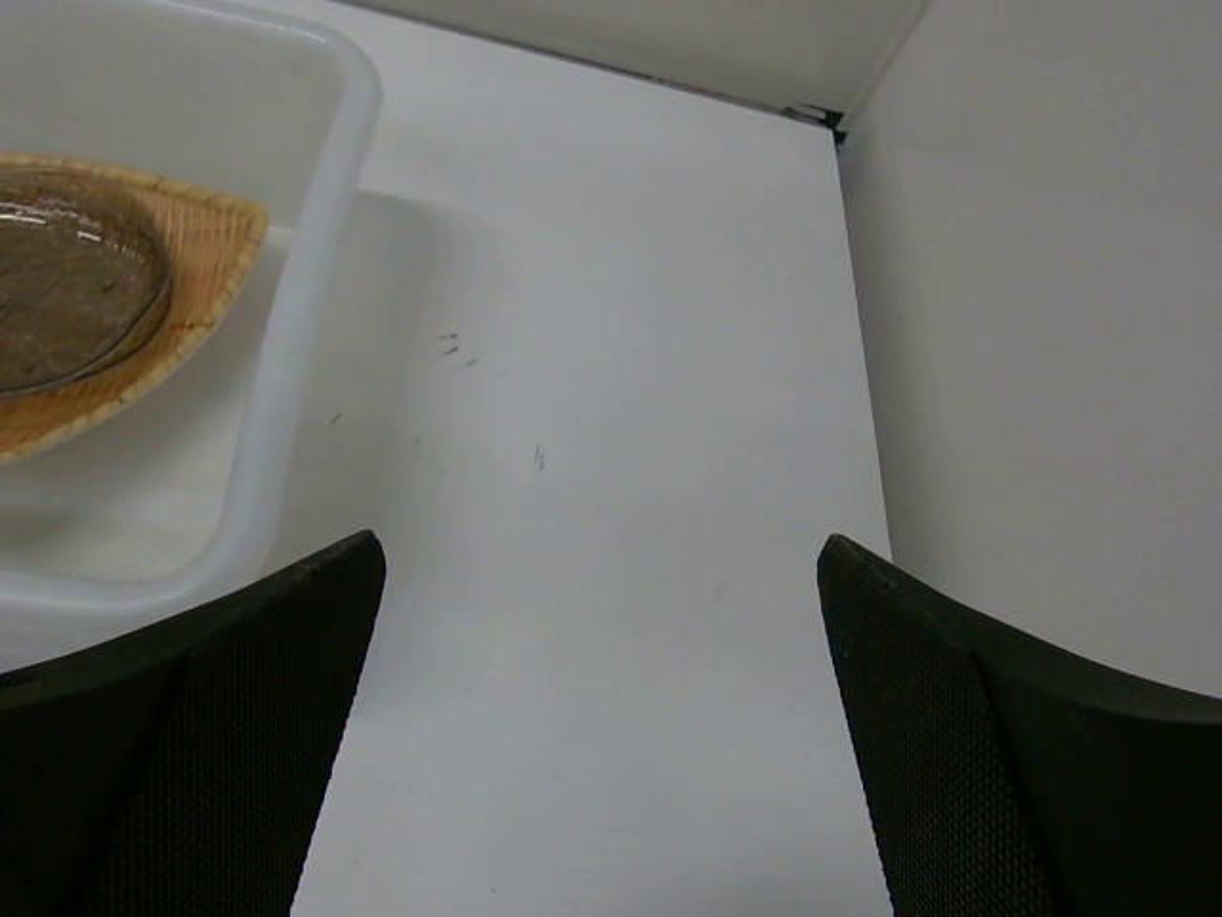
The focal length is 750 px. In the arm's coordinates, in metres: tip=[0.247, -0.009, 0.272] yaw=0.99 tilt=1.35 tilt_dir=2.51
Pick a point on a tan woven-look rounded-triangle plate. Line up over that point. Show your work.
Tan woven-look rounded-triangle plate: pixel (210, 230)
Going straight down, the gripper lands at: (494, 719)
Error right in the picture ≈ -0.180 m
Error up in the picture ≈ 0.241 m
Picture right, in the arm's axes = (cos(yaw), sin(yaw)) = (cos(0.99), sin(0.99)) = (0.549, 0.836)
Picture up, in the arm's axes = (-sin(yaw), cos(yaw)) = (-0.836, 0.549)
Move = error right × picture right + error up × picture up = -0.180 × (0.549, 0.836) + 0.241 × (-0.836, 0.549) = (-0.300, -0.018) m
Goal = tip + move = (0.247, -0.009) + (-0.300, -0.018) = (-0.053, -0.027) m
Length of the move = √((-0.300)² + (-0.018)²) = 0.301 m
Lined up to begin with (within 0.02 m)? 0.301 ≥ 0.02, so no
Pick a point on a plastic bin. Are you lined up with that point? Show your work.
Plastic bin: pixel (138, 520)
Going straight down, the gripper lands at: (494, 719)
Error right in the picture ≈ -0.182 m
Error up in the picture ≈ 0.084 m
Picture right, in the arm's axes = (cos(yaw), sin(yaw)) = (cos(0.99), sin(0.99)) = (0.549, 0.836)
Picture up, in the arm's axes = (-sin(yaw), cos(yaw)) = (-0.836, 0.549)
Move = error right × picture right + error up × picture up = -0.182 × (0.549, 0.836) + 0.084 × (-0.836, 0.549) = (-0.170, -0.106) m
Goal = tip + move = (0.247, -0.009) + (-0.170, -0.106) = (0.077, -0.115) m
Length of the move = √((-0.170)² + (-0.106)²) = 0.200 m
Lined up (within 0.02 m)? 0.200 ≥ 0.02, so no
